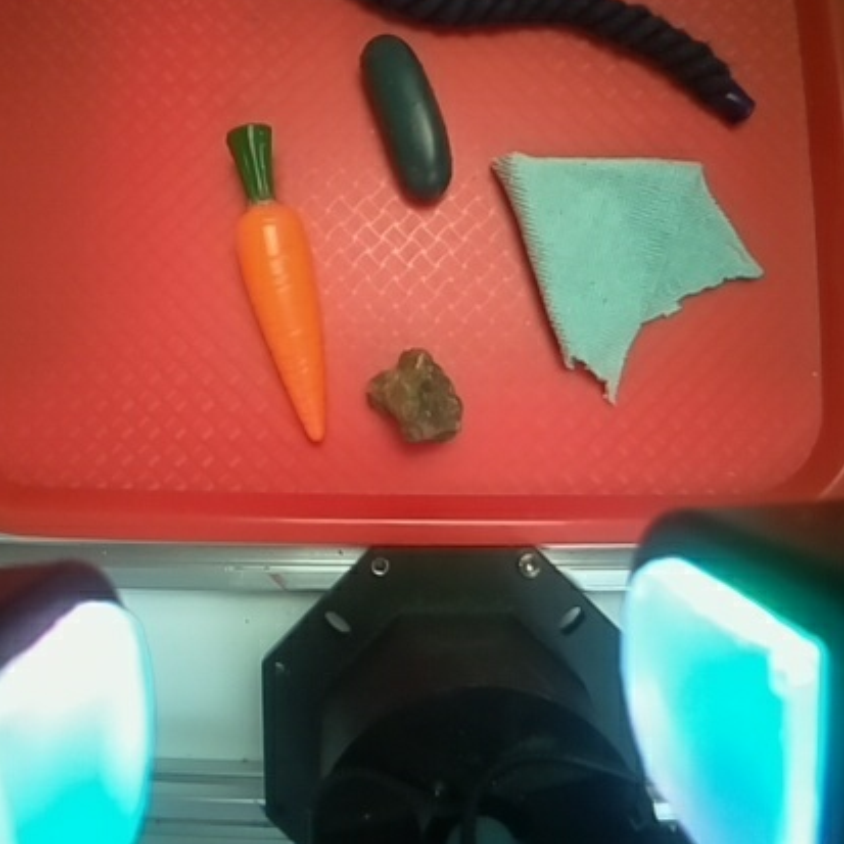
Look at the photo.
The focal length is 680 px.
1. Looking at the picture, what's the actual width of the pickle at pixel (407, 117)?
approximately 26 millimeters
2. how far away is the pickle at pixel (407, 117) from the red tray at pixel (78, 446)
approximately 191 millimeters
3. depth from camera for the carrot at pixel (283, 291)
approximately 264 millimeters
